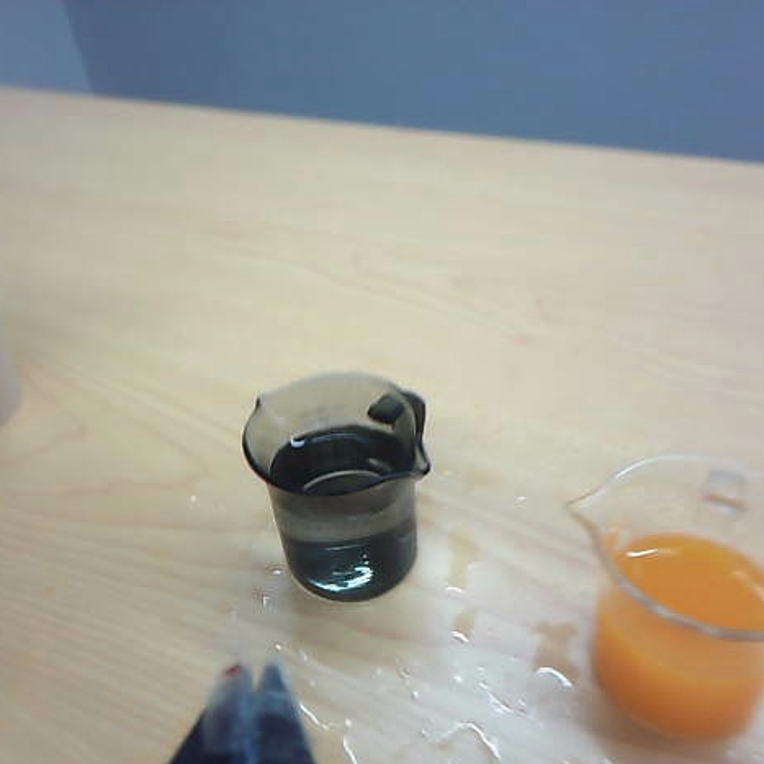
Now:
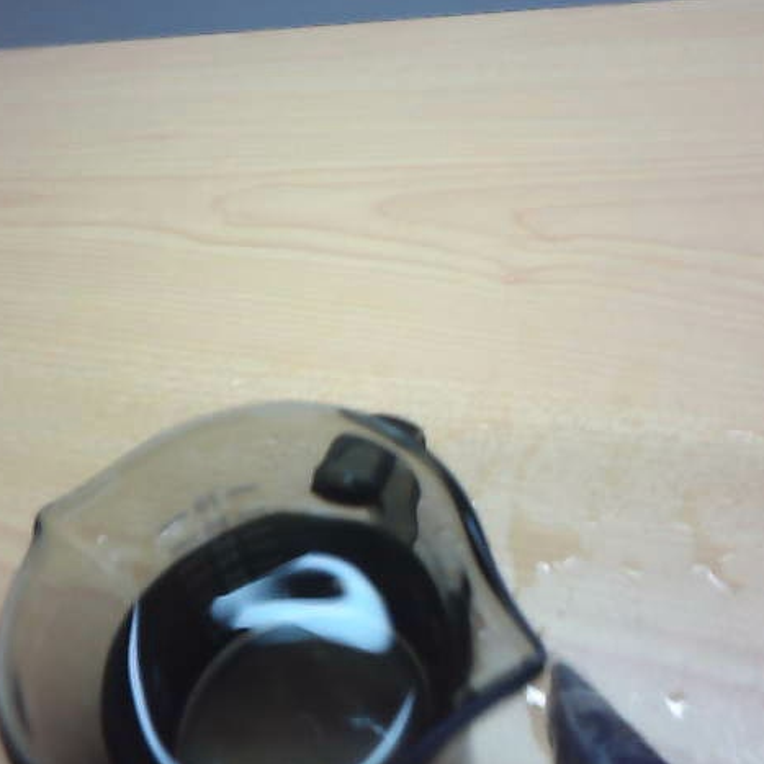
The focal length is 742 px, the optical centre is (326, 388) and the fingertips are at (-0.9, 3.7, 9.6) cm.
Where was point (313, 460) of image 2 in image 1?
[370, 401]
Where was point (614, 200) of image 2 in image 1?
[596, 301]
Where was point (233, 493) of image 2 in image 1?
[334, 407]
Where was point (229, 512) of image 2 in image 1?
[331, 415]
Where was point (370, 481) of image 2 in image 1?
[391, 414]
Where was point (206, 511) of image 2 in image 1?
[322, 412]
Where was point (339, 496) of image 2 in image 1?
[377, 418]
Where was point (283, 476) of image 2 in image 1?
[356, 405]
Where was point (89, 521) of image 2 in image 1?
[276, 405]
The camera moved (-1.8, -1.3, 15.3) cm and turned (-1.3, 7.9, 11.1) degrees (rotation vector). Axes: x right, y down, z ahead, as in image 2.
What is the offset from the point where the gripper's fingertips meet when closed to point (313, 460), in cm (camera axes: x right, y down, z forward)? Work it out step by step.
Match in image 1: (370, 401)
Lens distortion: small
Corrected for the turn = (370, 401) rotated by (1.3, -7.9, -11.1) degrees = (268, 385)
Parallax in y = 385 − 460 = -75 px
Pixels from centre = 385 − 388 = -3 px
Depth = (focal length × move down − pixels from centre × move ahead) / parallax = (742 × (-1.3) − (-3) × 15.3) / (-75) = (-964.6 − (-45.9)) / (-75) = -918.7 / (-75) = 12.2 cm
Right of the camera = (x − centre x) × depth / focal length = (313 − 326) × 12.2 / 742 = -0.2 cm
Down from the camera = (y − centre y) × depth / focal length = (460 − 388) × 12.2 / 742 = 1.2 cm
From the fingertips = (right, down, depth) − fingertips = (-0.2, 1.2, 12.2) − (-0.9, 3.7, 9.6) = (0.7, -2.5, 2.6) cm
Between the fingers? no
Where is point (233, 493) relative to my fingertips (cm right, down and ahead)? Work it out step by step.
Match in image 1: (334, 407)
Lens distortion: small
Corrected for the turn = (334, 407) rotated by (1.3, -7.9, -11.1) degrees = (234, 398)
Parallax in y = 398 − 493 = -95 px
Pixels from centre = 398 − 388 = 10 px
Depth = (focal length × move down − pixels from centre × move ahead) / parallax = (742 × (-1.3) − 10 × 15.3) / (-95) = (-964.6 − 153) / (-95) = -1117.6 / (-95) = 11.8 cm
Right of the camera = (x − centre x) × depth / focal length = (233 − 326) × 11.8 / 742 = -1.5 cm
Down from the camera = (y − centre y) × depth / focal length = (493 − 388) × 11.8 / 742 = 1.7 cm
From the fingertips = (right, down, depth) − fingertips = (-1.5, 1.7, 11.8) − (-0.9, 3.7, 9.6) = (-0.6, -2.0, 2.2) cm
Between the fingers? no
